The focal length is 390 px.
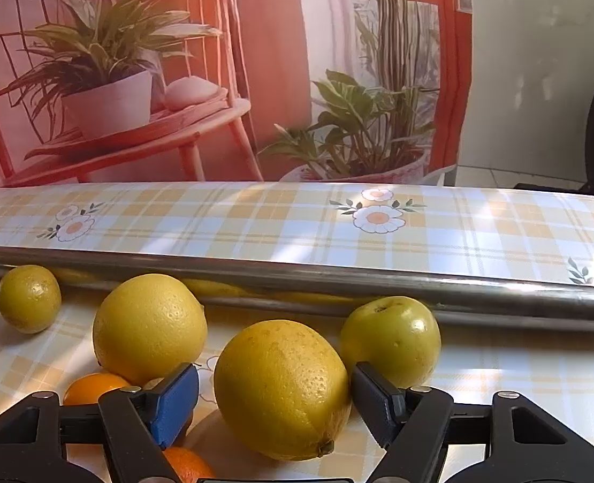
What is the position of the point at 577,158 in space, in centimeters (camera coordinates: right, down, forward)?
(95.1, -30.1, 109.3)

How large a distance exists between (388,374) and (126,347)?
12.0 centimetres

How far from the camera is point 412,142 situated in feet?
2.605

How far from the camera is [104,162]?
57.4 cm

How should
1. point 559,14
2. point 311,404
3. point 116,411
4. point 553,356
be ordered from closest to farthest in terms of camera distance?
point 116,411 < point 311,404 < point 553,356 < point 559,14

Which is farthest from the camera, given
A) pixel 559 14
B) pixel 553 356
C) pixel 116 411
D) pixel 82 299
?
pixel 559 14

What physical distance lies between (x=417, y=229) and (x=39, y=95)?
541mm

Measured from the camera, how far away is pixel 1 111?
17.92 inches

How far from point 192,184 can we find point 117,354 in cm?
22.7

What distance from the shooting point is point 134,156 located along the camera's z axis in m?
0.586

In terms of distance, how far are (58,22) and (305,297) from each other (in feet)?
1.714

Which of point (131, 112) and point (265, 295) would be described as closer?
point (265, 295)

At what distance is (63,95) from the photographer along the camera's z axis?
48.7cm

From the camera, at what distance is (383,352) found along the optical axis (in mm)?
159

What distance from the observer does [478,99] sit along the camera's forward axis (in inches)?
43.02

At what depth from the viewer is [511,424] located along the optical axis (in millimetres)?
69

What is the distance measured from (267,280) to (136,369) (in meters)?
0.082

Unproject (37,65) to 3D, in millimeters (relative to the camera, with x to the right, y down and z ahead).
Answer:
(-364, -263, 444)

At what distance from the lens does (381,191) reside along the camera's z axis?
32.6cm

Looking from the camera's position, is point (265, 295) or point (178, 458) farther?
point (265, 295)

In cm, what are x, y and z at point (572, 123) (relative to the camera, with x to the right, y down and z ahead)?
(90.7, -40.5, 104.4)

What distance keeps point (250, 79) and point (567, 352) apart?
0.584 metres

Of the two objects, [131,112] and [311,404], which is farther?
[131,112]
